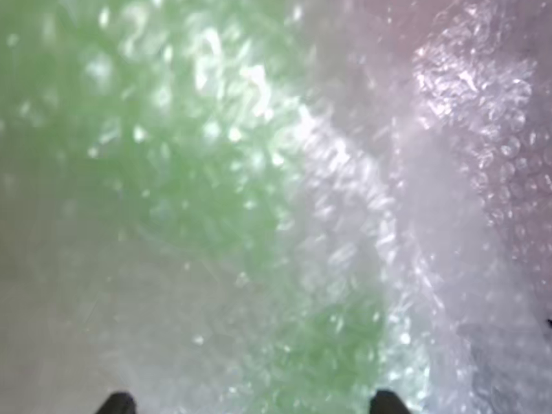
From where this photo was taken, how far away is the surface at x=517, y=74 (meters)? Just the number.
0.188
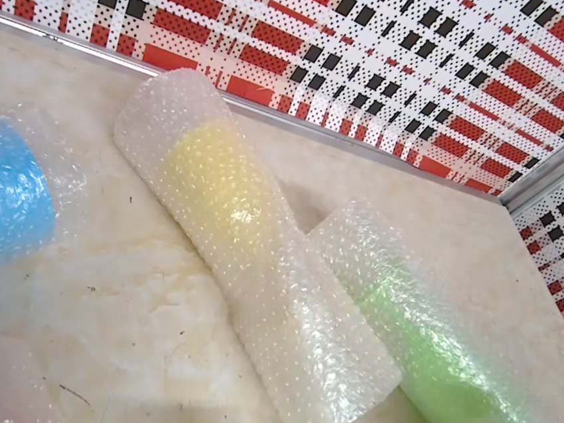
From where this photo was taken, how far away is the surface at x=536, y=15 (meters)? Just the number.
0.633
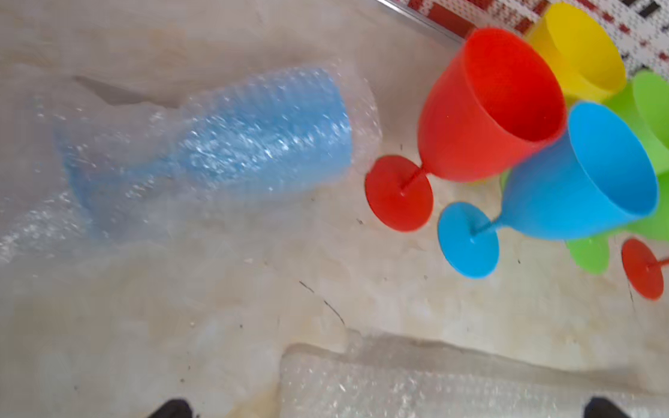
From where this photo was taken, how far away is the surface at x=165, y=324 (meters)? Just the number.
0.285
